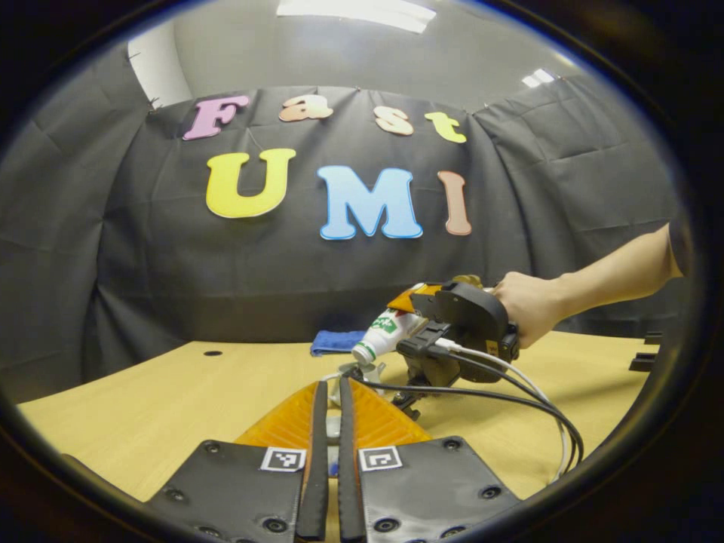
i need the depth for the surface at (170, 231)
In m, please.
Around 0.675 m.
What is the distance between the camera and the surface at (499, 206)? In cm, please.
Around 96.2 cm.
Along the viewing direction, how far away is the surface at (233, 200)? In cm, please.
Around 74.5 cm.
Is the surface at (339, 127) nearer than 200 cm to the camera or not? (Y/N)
Y.
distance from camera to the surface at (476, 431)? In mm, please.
Around 240 mm.
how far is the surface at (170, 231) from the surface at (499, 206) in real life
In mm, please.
Around 1397 mm.
